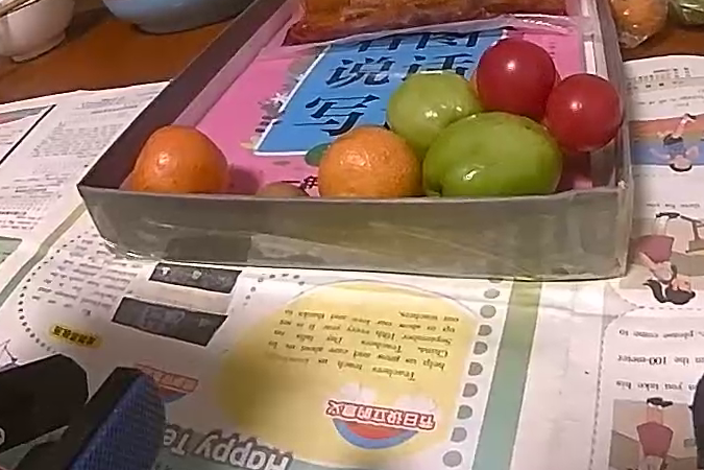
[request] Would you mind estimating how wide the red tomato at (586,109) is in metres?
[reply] 0.028 meters
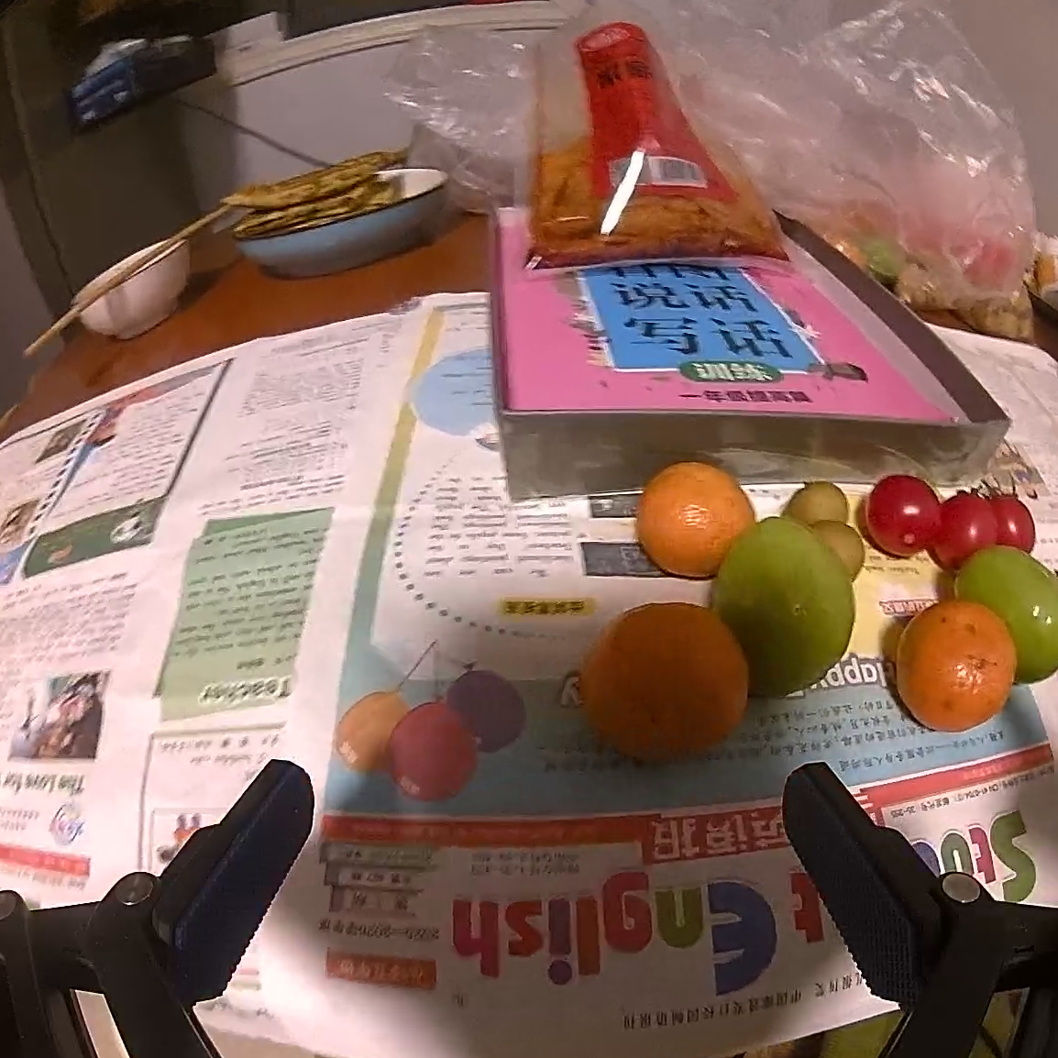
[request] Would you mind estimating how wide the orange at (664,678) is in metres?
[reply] 0.042 meters
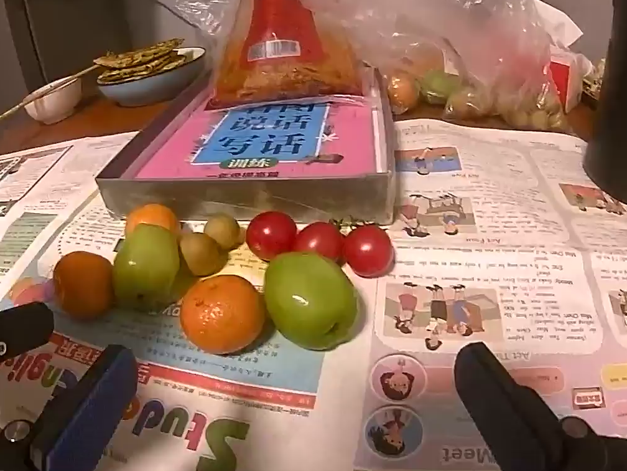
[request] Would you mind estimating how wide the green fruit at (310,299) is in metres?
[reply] 0.044 meters
